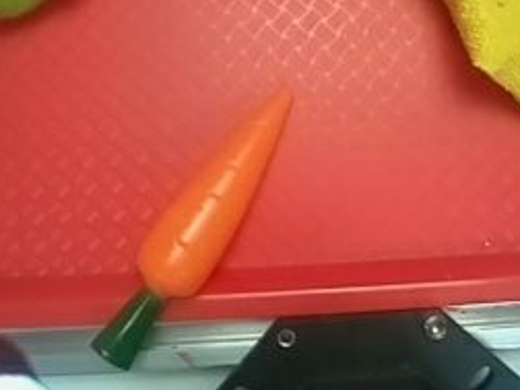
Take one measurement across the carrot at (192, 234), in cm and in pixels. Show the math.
Actual span: about 11.9 cm
Endpoints: (106, 357), (289, 100)
Span in pixels = sqrt((289 - 106)^2 + (357 - 100)^2) = 315 px
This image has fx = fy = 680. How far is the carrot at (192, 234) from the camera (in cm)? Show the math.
Distance = focal length * actual span / span in pixels = 680 * 11.9 / 315 = 25.7 cm
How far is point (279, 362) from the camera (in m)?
0.262
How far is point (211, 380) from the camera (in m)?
0.279
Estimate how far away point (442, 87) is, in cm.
28.4
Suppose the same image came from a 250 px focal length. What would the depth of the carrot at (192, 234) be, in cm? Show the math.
Distance = focal length * actual span / span in pixels = 250 * 11.9 / 315 = 9.4 cm
